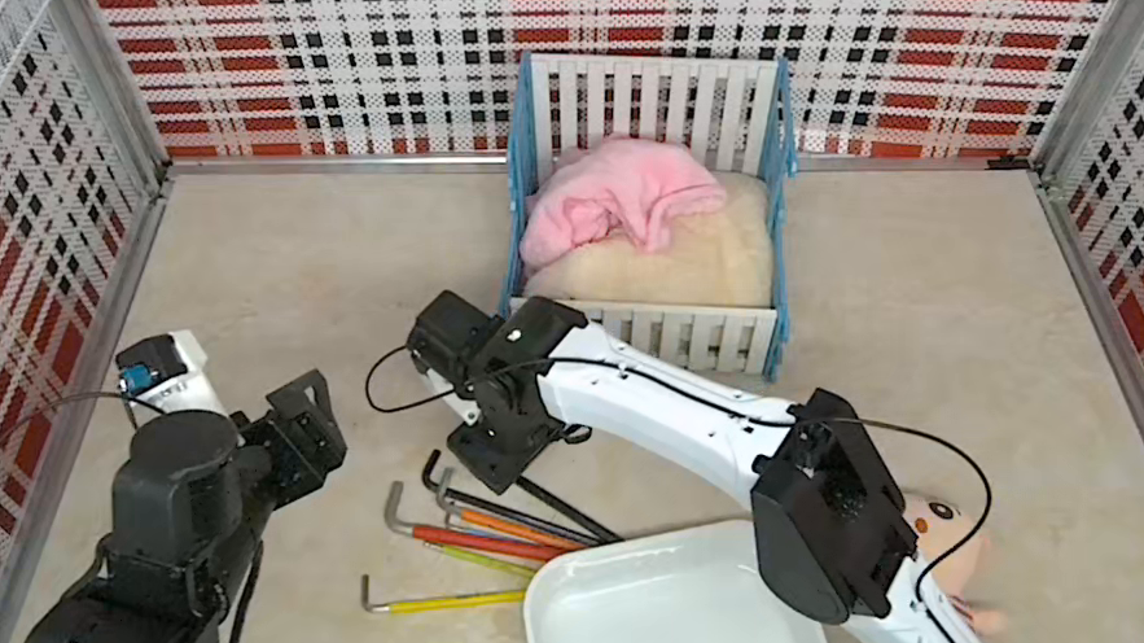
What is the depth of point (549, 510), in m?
0.932
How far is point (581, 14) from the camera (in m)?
1.125
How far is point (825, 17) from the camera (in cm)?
113.2
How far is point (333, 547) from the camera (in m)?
0.920
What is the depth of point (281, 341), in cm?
107.0
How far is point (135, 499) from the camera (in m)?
0.496
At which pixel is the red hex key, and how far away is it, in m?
(395, 491), 0.942 m
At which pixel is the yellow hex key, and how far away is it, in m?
(480, 598), 0.874 m
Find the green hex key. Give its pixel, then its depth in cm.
(452, 552), 90.9 cm
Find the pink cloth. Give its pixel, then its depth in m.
(630, 192), 0.983 m
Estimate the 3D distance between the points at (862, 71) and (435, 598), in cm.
80.4
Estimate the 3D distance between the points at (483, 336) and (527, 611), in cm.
24.5
